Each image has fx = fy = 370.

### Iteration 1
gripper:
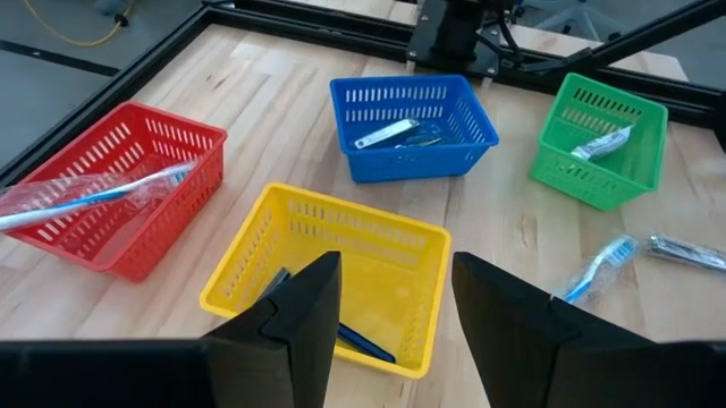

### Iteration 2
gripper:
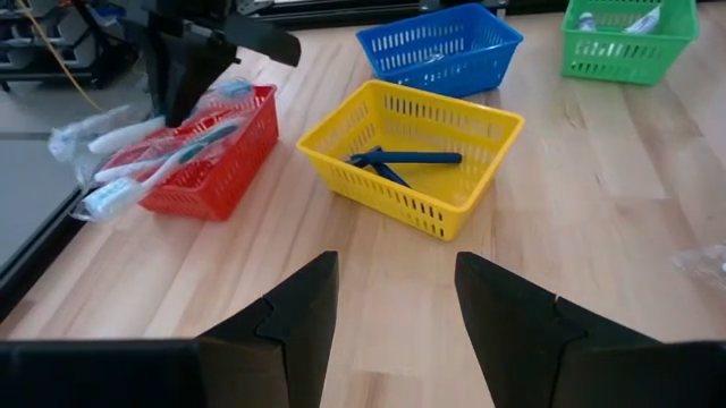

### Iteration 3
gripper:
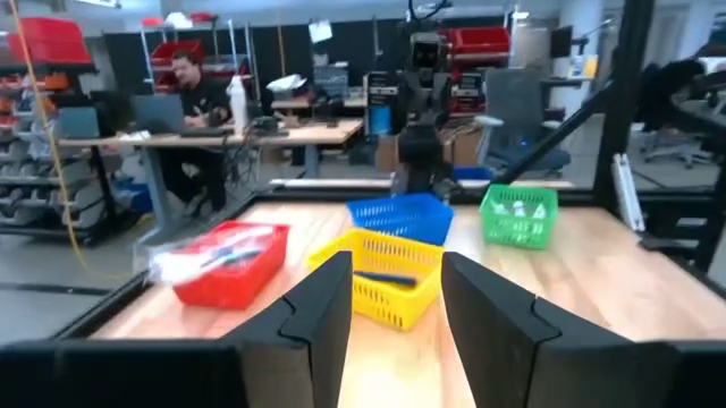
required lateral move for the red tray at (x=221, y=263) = left
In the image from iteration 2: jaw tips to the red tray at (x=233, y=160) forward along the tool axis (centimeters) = 22
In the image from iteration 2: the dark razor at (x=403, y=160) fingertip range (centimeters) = 22
